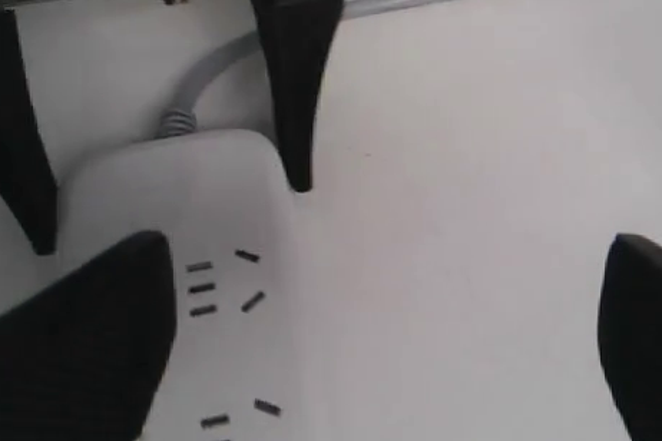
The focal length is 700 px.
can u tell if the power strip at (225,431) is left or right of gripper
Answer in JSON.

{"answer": "left"}

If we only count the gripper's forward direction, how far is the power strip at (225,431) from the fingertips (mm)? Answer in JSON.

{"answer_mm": 52}

